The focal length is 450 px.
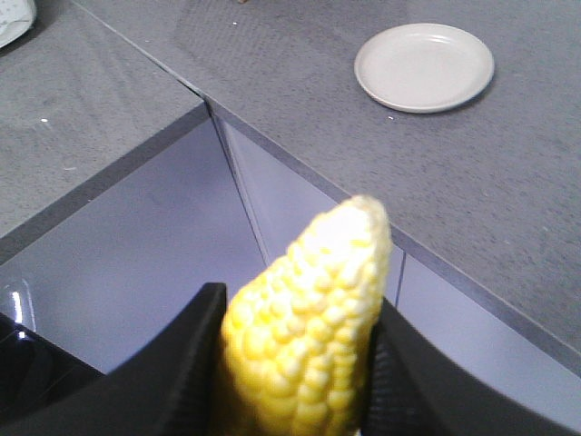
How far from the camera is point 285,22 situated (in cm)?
82.2

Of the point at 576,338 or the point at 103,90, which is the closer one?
the point at 576,338

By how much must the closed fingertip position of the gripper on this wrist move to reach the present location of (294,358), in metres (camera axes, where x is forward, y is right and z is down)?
(-0.025, 0.001, 0.003)

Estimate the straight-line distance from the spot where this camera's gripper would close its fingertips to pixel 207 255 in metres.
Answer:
0.915

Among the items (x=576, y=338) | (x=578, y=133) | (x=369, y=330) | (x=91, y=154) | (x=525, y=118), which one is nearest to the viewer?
(x=369, y=330)

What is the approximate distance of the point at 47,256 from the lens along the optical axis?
2.333 ft

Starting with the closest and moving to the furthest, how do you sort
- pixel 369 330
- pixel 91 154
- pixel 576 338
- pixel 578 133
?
pixel 369 330 → pixel 576 338 → pixel 578 133 → pixel 91 154

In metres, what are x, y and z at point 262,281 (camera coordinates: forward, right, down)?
(0.107, -0.006, 0.018)

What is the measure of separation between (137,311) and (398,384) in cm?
96.0

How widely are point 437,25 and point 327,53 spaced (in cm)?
18.4

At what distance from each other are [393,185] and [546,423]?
1.718ft

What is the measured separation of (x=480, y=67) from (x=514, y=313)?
14.12 inches

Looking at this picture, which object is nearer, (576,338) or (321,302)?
(321,302)

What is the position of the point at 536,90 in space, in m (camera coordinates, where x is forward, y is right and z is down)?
(0.644, 0.351, -0.161)

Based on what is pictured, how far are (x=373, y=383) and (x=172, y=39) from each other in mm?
846

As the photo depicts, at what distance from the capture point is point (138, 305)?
946 mm

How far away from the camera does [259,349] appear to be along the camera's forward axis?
9.7 cm

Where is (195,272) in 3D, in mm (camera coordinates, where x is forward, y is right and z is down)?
(1008, -208, 153)

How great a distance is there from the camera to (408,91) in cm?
66.5

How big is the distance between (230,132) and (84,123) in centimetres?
23.2

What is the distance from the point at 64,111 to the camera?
2.557 feet

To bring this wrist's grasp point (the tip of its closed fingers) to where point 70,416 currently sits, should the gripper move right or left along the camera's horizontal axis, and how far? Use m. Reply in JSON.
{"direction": "left", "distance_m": 0.030}

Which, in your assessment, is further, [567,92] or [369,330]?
[567,92]

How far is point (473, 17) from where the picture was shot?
0.753m

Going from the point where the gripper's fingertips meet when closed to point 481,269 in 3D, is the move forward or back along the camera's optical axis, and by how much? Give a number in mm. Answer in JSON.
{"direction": "forward", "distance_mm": 392}

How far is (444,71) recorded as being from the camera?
675mm

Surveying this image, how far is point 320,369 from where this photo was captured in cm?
9.6
